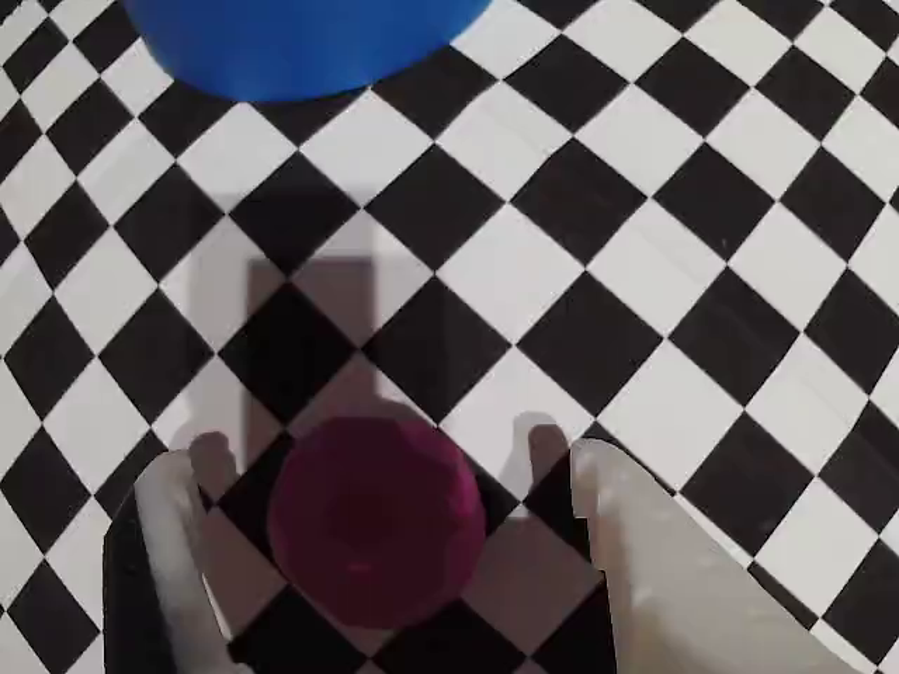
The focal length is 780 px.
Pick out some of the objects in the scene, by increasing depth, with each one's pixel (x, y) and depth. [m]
magenta round object: [379, 523]; 0.102 m
blue bowl: [235, 49]; 0.132 m

